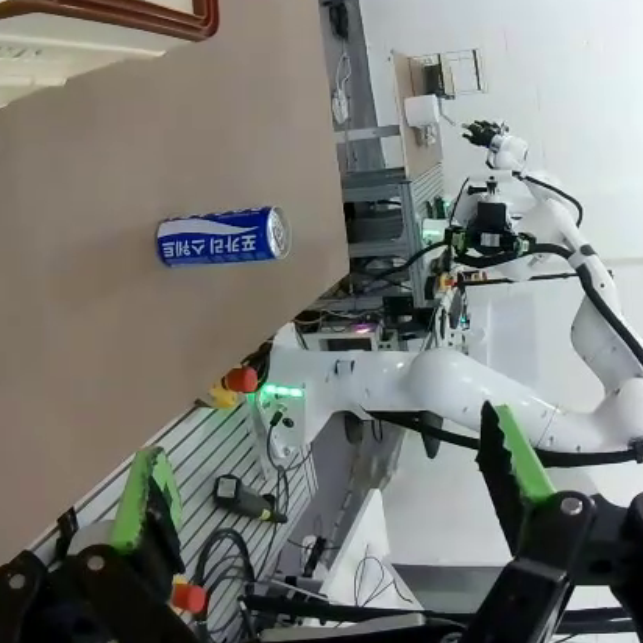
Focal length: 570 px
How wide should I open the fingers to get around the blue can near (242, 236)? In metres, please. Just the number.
0.049
